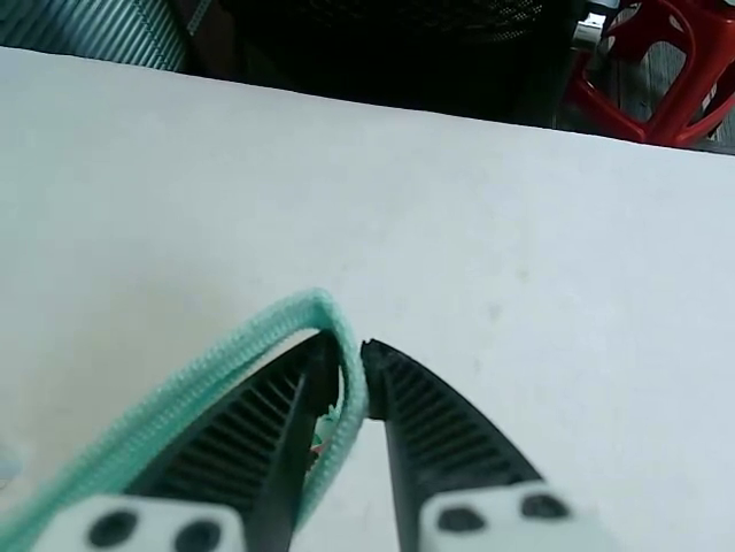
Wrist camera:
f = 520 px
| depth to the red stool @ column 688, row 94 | 100.5cm |
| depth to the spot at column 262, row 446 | 9.6cm |
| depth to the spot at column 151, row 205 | 32.0cm |
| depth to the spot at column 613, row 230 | 30.6cm |
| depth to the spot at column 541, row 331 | 29.2cm |
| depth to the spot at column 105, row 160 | 32.9cm |
